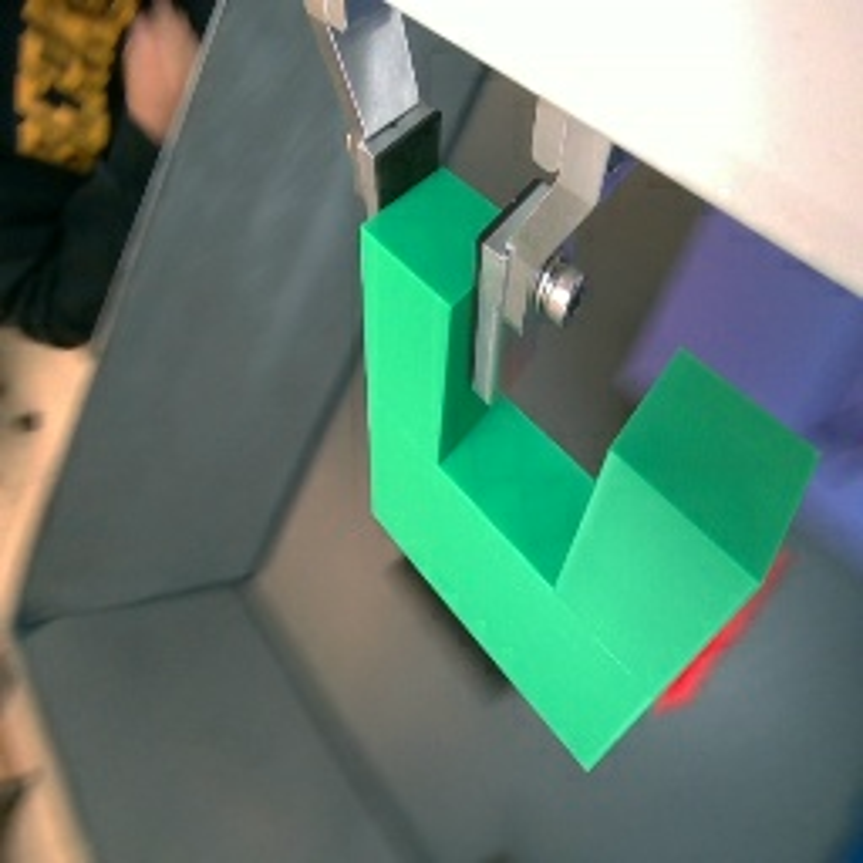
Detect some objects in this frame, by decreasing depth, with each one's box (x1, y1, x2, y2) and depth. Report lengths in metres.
red block: [654, 549, 792, 715]; 0.354 m
purple block: [620, 212, 863, 566]; 0.313 m

